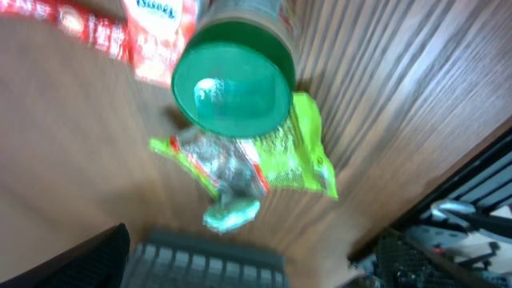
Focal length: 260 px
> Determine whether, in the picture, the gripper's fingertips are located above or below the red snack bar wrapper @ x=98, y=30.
The gripper's fingertips appear below the red snack bar wrapper @ x=98, y=30 in the picture.
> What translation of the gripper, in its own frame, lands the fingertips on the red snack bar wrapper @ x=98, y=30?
0.12 m to the left, 0.07 m up and 0.15 m forward in the hand's frame.
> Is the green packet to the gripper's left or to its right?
Left.
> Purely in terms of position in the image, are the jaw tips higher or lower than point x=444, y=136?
In the image, the jaw tips appear lower than point x=444, y=136.
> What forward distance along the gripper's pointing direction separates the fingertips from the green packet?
Roughly 0.18 m ahead of the tips.
